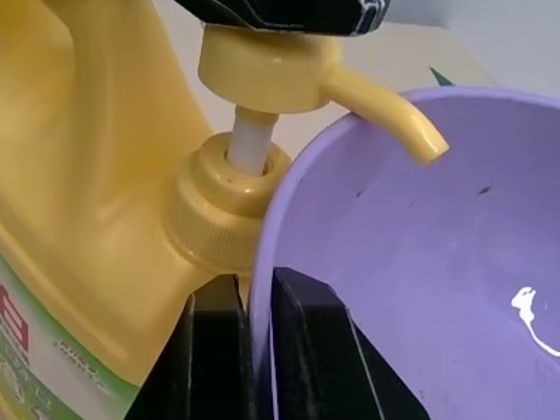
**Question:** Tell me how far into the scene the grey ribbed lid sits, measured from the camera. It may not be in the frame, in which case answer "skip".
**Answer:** skip

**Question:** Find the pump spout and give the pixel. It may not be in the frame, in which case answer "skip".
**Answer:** 391,119

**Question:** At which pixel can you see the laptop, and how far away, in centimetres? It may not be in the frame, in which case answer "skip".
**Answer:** skip

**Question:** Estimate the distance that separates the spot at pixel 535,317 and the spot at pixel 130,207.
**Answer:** 10.8 centimetres

